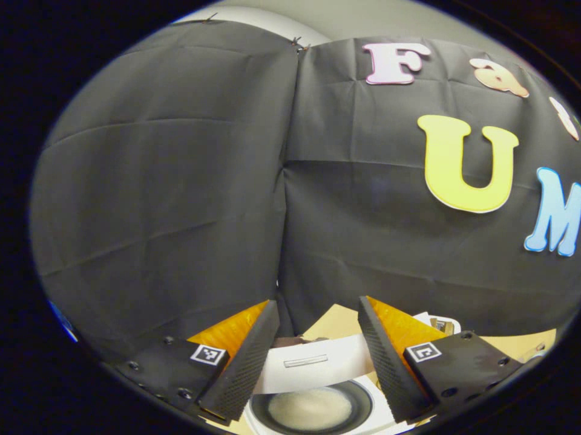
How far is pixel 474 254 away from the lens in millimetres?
365

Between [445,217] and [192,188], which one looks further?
[192,188]

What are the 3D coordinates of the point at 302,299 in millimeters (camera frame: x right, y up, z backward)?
(48, -433, -819)

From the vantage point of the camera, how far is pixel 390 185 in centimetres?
52.5

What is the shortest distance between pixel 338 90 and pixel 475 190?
25.17 inches

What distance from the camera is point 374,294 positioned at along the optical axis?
0.591m

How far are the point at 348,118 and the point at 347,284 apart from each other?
69.7 cm

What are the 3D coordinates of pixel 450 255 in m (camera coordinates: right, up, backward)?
(0.470, -0.131, -0.418)

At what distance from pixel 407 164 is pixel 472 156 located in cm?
22.0

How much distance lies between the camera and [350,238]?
63.6 cm

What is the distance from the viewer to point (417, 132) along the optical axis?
0.443 metres

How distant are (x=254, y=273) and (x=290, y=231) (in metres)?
0.259

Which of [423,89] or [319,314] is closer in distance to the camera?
[423,89]

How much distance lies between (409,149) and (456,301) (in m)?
0.586

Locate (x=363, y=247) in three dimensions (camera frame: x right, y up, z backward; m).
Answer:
(0.243, -0.115, -0.608)

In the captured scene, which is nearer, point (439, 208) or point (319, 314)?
point (439, 208)

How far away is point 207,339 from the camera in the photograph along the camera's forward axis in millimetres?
82

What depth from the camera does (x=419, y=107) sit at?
417 mm

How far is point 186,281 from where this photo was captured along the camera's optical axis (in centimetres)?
58.5

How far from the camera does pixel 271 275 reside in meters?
0.848

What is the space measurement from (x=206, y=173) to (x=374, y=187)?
0.555 m
